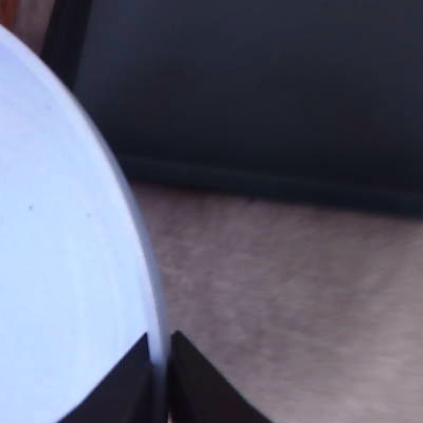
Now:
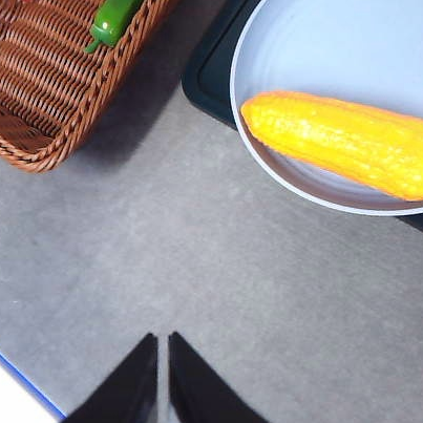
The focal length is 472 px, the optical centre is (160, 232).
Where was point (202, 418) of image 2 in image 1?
on the gripper
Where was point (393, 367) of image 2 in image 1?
[369, 408]
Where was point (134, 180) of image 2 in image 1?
hidden
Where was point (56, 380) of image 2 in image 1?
out of view
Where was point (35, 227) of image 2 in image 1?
out of view
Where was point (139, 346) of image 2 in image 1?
on the gripper
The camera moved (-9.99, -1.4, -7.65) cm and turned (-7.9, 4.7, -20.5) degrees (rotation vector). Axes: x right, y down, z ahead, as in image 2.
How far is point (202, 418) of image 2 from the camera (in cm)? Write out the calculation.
In image 1: it moves with the camera, so can't triangulate
Estimated depth ≈ 7.8 cm
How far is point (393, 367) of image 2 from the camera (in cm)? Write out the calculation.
In image 1: (369, 408)
Lens distortion: small
Without the rotation = (369, 408) rotated by (7.9, -4.7, 20.5) degrees = (259, 385)
Shift in x = 259 − 393 = -134 px
Pixels from centre = 259 − 160 = 99 px
Depth = (focal length × move right − pixels from centre × move ahead) ÷ shift = (472 × (-9.99) − 99 × (-7.65)) ÷ (-134) = (-4715.28 − (-757.35)) ÷ (-134) = -3957.93 ÷ (-134) = 29.5 cm
